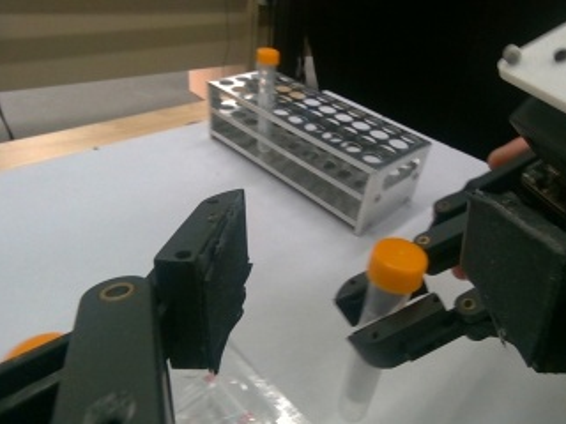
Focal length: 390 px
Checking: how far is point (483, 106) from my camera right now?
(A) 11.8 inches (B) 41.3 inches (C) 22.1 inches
B
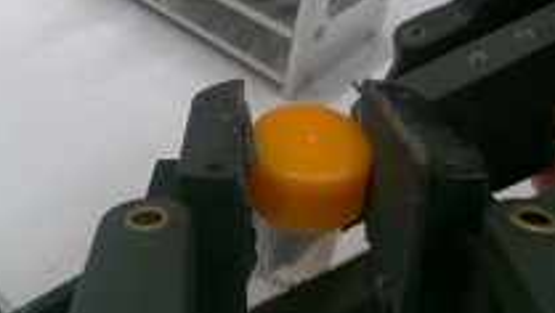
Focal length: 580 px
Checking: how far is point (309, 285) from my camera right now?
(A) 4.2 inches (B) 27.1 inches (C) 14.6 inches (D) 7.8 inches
A
